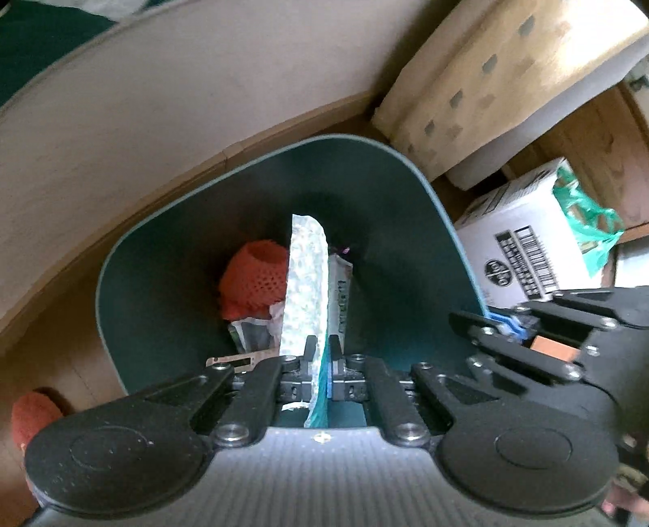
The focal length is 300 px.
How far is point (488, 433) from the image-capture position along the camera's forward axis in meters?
0.052

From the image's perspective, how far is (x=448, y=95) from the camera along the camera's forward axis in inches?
11.81

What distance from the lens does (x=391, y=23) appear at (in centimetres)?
25.3

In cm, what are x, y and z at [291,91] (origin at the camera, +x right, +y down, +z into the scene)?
(-3.7, -19.3, 29.0)

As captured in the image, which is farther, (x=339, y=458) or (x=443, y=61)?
(x=443, y=61)

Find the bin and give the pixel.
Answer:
(162, 243)

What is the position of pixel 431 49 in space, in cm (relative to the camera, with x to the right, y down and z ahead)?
(12.1, -24.8, 26.2)

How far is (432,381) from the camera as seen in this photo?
0.080 metres

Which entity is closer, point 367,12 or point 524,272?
point 367,12

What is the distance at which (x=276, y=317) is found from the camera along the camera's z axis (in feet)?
1.074

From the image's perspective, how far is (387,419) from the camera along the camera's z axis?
62 millimetres

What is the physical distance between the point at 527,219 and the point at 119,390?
0.623 m

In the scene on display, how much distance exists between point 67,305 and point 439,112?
615 millimetres

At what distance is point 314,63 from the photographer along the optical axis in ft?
0.856

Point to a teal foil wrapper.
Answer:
(306,284)

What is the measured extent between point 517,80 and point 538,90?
2.5cm

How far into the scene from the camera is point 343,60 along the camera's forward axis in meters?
0.285

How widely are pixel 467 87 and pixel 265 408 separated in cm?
35.9
